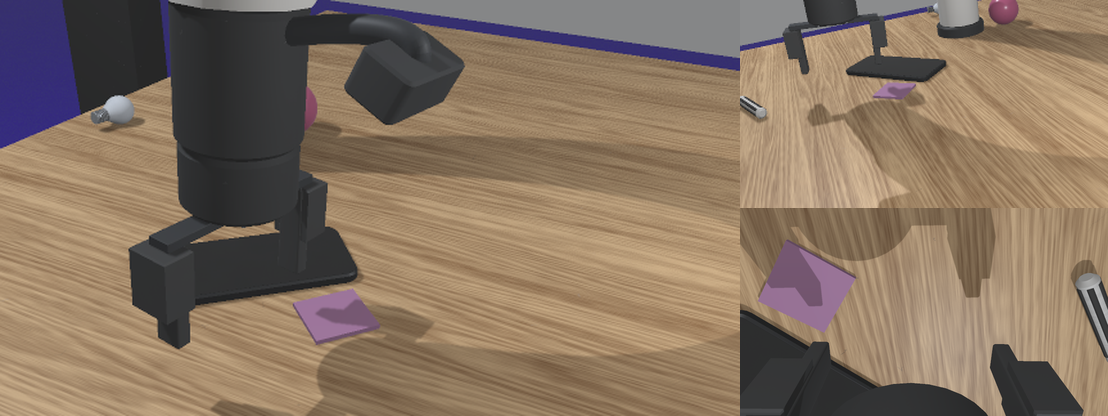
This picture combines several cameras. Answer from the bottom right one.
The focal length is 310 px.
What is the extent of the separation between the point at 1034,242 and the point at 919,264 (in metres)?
0.07

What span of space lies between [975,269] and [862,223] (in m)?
0.08

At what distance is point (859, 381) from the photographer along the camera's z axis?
223 millimetres

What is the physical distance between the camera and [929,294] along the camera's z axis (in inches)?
8.07

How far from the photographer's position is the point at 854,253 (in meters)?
0.19

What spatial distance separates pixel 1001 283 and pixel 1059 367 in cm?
9.0

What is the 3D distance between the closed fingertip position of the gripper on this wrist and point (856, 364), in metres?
0.07

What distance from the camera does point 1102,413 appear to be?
26.5cm

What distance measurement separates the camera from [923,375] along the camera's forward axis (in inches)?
9.19

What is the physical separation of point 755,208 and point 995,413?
0.23 meters

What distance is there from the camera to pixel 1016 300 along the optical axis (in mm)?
211

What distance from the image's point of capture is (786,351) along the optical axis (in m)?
0.21

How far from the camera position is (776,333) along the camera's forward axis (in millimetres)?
202

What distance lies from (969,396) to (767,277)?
0.17m

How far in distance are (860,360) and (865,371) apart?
0.01 metres

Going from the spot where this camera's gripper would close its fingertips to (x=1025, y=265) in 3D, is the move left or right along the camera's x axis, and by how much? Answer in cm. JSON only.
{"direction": "right", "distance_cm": 7.4}

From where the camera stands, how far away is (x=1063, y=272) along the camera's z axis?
0.673ft

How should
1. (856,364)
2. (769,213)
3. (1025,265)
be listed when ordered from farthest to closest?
(856,364)
(1025,265)
(769,213)

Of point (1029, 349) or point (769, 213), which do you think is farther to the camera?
point (1029, 349)

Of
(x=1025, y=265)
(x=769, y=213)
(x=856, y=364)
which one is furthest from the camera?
(x=856, y=364)

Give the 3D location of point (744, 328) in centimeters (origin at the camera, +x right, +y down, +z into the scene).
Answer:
(-11.6, 1.1, 19.7)

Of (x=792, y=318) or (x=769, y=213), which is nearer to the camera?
(x=769, y=213)

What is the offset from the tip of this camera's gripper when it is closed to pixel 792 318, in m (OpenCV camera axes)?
(-0.081, -0.020, 0.028)

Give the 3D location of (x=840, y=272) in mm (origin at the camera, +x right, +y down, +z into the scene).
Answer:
(-52, -25, 191)

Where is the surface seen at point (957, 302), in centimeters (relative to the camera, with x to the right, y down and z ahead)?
(2.3, -0.6, 20.9)

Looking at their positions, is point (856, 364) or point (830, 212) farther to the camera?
point (856, 364)
